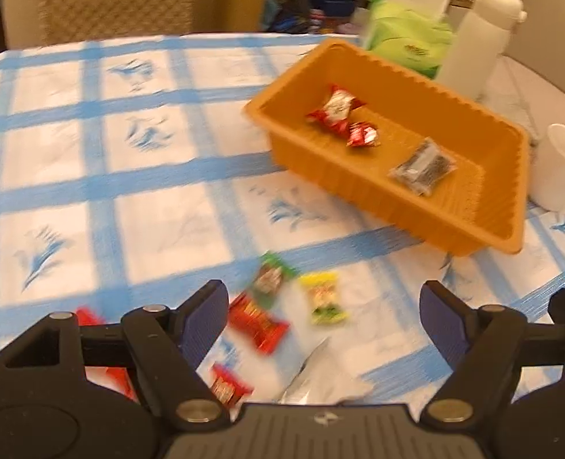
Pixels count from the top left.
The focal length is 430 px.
Looking at the white bottle located at <480, 41> and the yellow pack located at <325, 297>, the camera sits closer to the yellow pack.
The orange tray located at <503, 165> is at a depth of 0.44 m.
Checking the white cup located at <564, 168> against the green tissue pack located at <408, 35>, the farther from the camera turns out to be the green tissue pack.
The point at <245, 273> appears at a camera distance of 0.34 m.
The point at <403, 342> is at a depth of 0.33 m.
